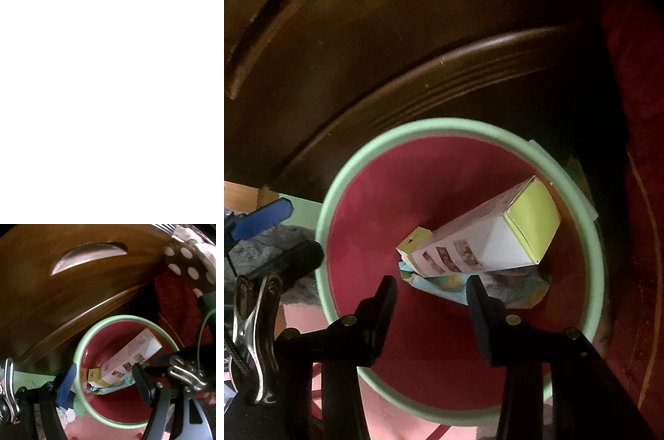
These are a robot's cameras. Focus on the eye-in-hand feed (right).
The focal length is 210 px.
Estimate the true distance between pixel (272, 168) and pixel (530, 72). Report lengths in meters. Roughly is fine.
roughly 0.29 meters

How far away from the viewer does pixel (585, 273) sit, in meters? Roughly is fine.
The camera is 0.11 meters from pixel (585, 273).

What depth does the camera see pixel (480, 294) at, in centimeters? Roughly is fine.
9 centimeters.

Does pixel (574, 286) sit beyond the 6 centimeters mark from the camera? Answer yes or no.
Yes

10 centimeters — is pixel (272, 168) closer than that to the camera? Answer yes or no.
No

